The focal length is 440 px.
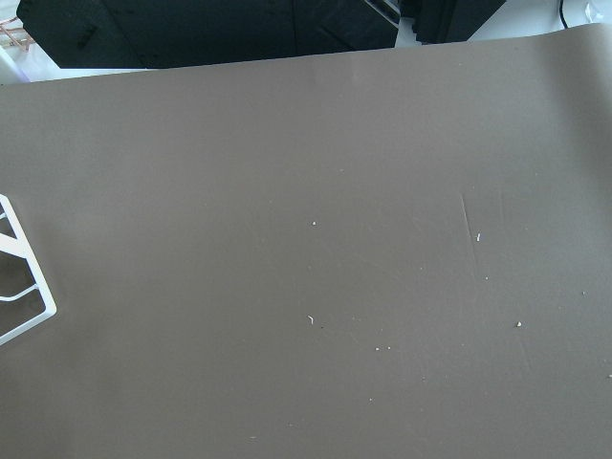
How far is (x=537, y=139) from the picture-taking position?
422mm

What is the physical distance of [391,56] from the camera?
0.451 metres

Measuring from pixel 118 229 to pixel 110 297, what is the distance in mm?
64

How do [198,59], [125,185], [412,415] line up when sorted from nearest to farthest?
1. [412,415]
2. [125,185]
3. [198,59]

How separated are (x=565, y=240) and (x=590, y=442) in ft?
0.545

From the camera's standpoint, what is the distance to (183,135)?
43.7cm

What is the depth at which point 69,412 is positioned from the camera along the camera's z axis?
0.373m

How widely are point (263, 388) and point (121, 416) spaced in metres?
0.120

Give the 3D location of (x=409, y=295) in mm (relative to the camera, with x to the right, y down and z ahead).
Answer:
(90, 55, 388)

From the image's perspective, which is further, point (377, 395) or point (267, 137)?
point (267, 137)

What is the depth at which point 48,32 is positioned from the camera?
476 mm

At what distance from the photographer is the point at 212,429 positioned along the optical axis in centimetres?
36.6

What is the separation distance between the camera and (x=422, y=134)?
42.8 cm

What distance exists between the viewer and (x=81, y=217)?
41.9 cm

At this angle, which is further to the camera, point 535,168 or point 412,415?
point 535,168

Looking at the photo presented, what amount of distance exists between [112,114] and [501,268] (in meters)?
0.400

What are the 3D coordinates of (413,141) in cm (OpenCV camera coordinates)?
(10.3, -8.7, 42.7)

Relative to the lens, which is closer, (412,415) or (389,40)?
(412,415)

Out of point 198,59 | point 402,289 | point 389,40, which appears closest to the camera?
point 402,289

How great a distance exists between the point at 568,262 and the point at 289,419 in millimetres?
277

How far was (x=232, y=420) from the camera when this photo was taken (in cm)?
36.7

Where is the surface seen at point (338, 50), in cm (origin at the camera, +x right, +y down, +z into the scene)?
(3.4, -19.9, 48.7)

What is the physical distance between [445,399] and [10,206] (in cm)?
43.0
